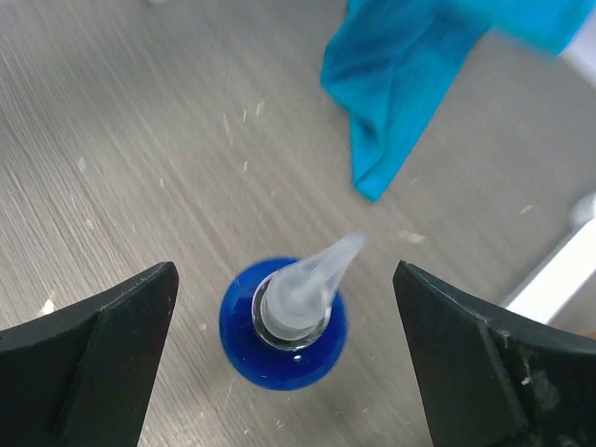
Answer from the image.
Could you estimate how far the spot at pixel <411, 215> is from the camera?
339 mm.
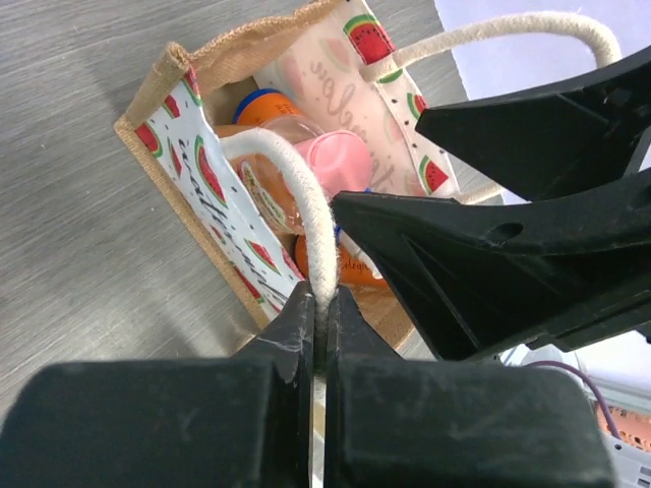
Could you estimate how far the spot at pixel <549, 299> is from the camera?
104 mm.
